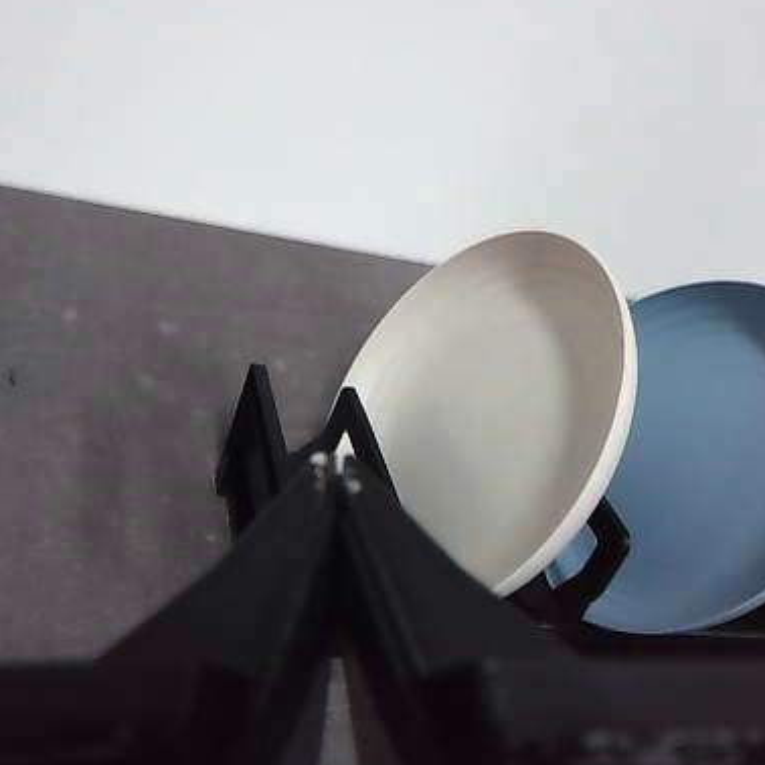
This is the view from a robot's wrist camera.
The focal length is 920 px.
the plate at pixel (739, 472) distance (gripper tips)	394 millimetres.
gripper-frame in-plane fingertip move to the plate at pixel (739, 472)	Right by 204 millimetres, down by 172 millimetres.
